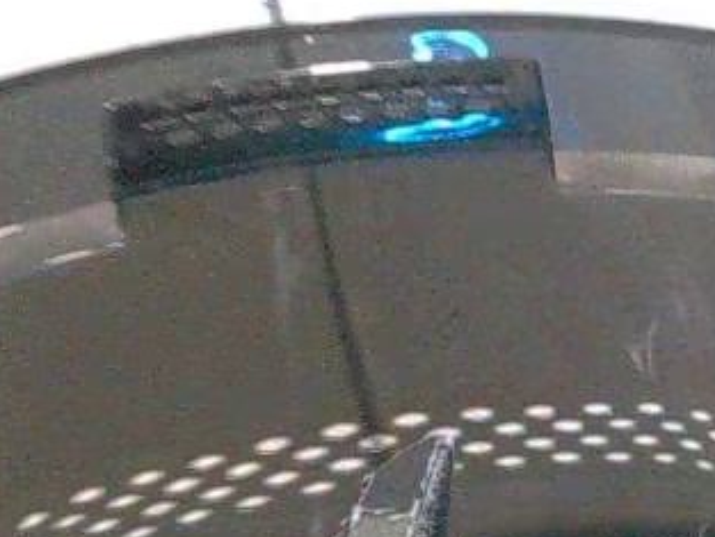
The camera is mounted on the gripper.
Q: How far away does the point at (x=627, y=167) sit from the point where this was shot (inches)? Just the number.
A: 13.4
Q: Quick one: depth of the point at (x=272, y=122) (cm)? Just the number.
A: 33.1
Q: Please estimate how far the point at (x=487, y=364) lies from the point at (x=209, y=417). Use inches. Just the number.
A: 3.9
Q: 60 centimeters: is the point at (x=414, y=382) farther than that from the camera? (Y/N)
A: N
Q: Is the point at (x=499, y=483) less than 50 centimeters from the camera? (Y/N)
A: Y
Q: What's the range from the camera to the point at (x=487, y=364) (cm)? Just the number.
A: 33.3
